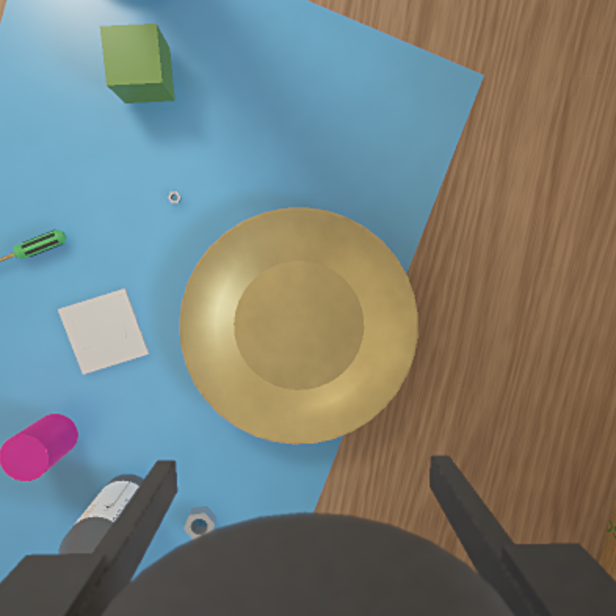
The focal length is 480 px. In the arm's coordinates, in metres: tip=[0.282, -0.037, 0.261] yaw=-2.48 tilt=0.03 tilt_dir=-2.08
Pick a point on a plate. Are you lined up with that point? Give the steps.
Plate: pixel (298, 325)
Where the gripper would land: (293, 336)
Offset right in the image ~ 0.004 m
Offset up in the image ~ 0.011 m
Image right, in the arm's axes = (cos(yaw), sin(yaw)) = (cos(-2.48), sin(-2.48)) = (-0.789, -0.614)
Image up, in the arm's axes = (-sin(yaw), cos(yaw)) = (0.614, -0.789)
Move = offset right * image right + offset up * image up = 0.004 * (-0.789, -0.614) + 0.011 * (0.614, -0.789) = (0.004, -0.011) m
Goal = tip + move = (0.282, -0.037) + (0.004, -0.011) = (0.286, -0.048) m
Distance to move = sqrt(0.004**2 + (-0.011)**2) = 0.012 m
Lined up (within 0.02 m)? 0.012 < 0.02, so yes
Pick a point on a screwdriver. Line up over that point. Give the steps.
Screwdriver: pixel (33, 246)
Where the gripper would land: (293, 336)
Offset right in the image ~ -0.223 m
Offset up in the image ~ 0.085 m
Image right, in the arm's axes = (cos(yaw), sin(yaw)) = (cos(-2.48), sin(-2.48)) = (-0.789, -0.614)
Image up, in the arm's axes = (-sin(yaw), cos(yaw)) = (0.614, -0.789)
Move = offset right * image right + offset up * image up = -0.223 * (-0.789, -0.614) + 0.085 * (0.614, -0.789) = (0.228, 0.070) m
Goal = tip + move = (0.282, -0.037) + (0.228, 0.070) = (0.510, 0.033) m
Distance to move = sqrt(0.228**2 + 0.070**2) = 0.239 m
Lined up before the move (within 0.02 m)? 0.239 >= 0.02, so no
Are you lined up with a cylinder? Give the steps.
Cylinder: pixel (38, 447)
Where the gripper would land: (293, 336)
Offset right in the image ~ -0.212 m
Offset up in the image ~ -0.078 m
Image right, in the arm's axes = (cos(yaw), sin(yaw)) = (cos(-2.48), sin(-2.48)) = (-0.789, -0.614)
Image up, in the arm's axes = (-sin(yaw), cos(yaw)) = (0.614, -0.789)
Move = offset right * image right + offset up * image up = -0.212 * (-0.789, -0.614) + (-0.078) * (0.614, -0.789) = (0.119, 0.192) m
Goal = tip + move = (0.282, -0.037) + (0.119, 0.192) = (0.401, 0.155) m
Distance to move = sqrt(0.119**2 + 0.192**2) = 0.226 m
Lined up (within 0.02 m)? 0.226 >= 0.02, so no
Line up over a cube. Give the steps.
Cube: pixel (137, 63)
Where the gripper would land: (293, 336)
Offset right in the image ~ -0.117 m
Offset up in the image ~ 0.223 m
Image right, in the arm's axes = (cos(yaw), sin(yaw)) = (cos(-2.48), sin(-2.48)) = (-0.789, -0.614)
Image up, in the arm's axes = (-sin(yaw), cos(yaw)) = (0.614, -0.789)
Move = offset right * image right + offset up * image up = -0.117 * (-0.789, -0.614) + 0.223 * (0.614, -0.789) = (0.229, -0.104) m
Goal = tip + move = (0.282, -0.037) + (0.229, -0.104) = (0.511, -0.141) m
Distance to move = sqrt(0.229**2 + (-0.104)**2) = 0.252 m
Lined up before the move (within 0.02 m)? 0.252 >= 0.02, so no
